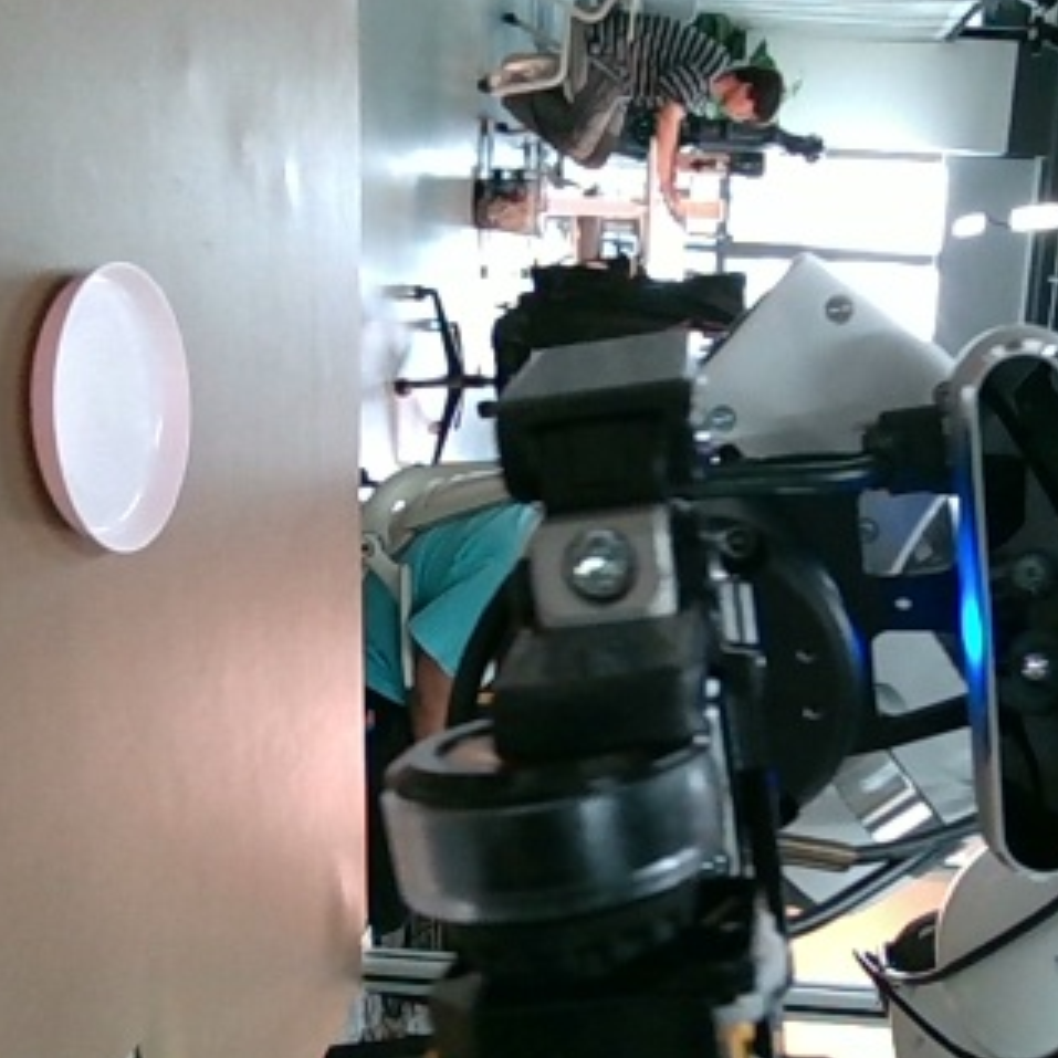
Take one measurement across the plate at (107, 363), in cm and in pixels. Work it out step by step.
Physical size ~ 17.6 cm
Opposite edges: (109, 263), (109, 548)
Size in the image = 548 - 263 = 285 px
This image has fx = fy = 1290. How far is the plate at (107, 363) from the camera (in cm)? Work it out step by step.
Depth = focal length * physical size / size in the image = 1290 * 17.6 / 285 = 79.7 cm
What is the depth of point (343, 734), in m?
1.38
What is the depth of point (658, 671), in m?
0.15
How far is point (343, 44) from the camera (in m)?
1.23
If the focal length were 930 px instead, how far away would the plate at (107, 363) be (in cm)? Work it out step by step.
Depth = focal length * physical size / size in the image = 930 * 17.6 / 285 = 57.4 cm
